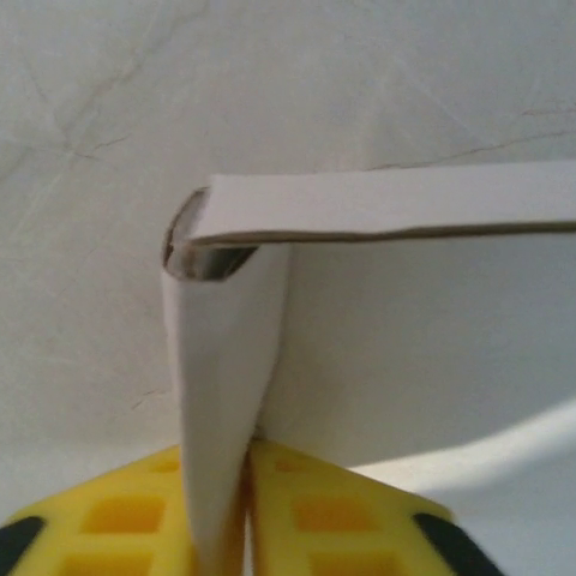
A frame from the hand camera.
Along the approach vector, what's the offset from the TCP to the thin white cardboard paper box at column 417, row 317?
The thin white cardboard paper box at column 417, row 317 is 0.038 m ahead.
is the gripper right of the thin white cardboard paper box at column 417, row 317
no
